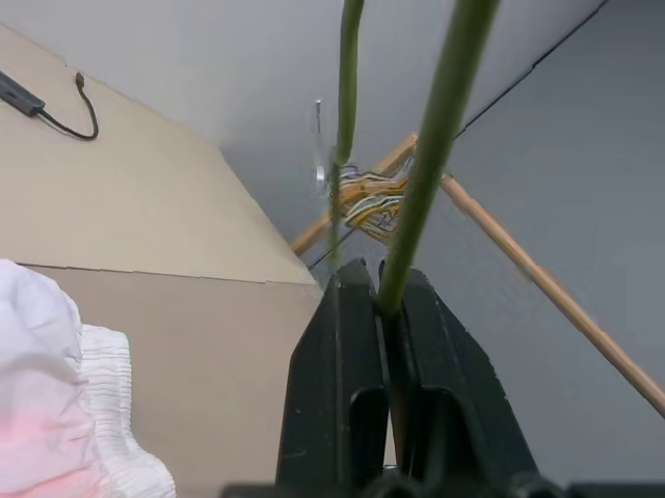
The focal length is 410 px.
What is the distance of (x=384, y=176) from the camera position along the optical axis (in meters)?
0.785

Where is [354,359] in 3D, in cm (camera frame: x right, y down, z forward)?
(0.4, 1.7, 6.4)

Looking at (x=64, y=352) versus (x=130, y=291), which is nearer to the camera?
(x=64, y=352)

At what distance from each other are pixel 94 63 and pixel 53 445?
1.776 ft

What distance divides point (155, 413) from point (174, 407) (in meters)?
0.018

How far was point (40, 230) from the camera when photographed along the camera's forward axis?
0.302 meters

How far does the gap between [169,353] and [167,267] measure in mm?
115

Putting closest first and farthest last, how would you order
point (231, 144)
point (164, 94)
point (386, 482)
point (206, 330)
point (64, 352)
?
point (386, 482) < point (64, 352) < point (206, 330) < point (164, 94) < point (231, 144)

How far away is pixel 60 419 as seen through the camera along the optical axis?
0.660ft

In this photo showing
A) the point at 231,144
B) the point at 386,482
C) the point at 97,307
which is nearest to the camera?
the point at 386,482

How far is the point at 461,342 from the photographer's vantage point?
0.067m

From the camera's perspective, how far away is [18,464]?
172 millimetres

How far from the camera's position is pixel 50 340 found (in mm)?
223

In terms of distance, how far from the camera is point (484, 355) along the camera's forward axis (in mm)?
66

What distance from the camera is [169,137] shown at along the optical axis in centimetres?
72.1

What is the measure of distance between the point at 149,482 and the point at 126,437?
1.11 inches

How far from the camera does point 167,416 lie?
26.9 cm

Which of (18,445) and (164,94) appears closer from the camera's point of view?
(18,445)

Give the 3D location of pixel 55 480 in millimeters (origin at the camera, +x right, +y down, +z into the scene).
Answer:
(-121, 102, 178)

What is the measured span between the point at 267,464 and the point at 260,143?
2.394ft

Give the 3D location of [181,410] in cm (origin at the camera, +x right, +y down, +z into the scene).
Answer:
(-10.4, 11.1, 28.3)

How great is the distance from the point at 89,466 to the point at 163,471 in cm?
3.9

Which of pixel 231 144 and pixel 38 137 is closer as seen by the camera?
pixel 38 137
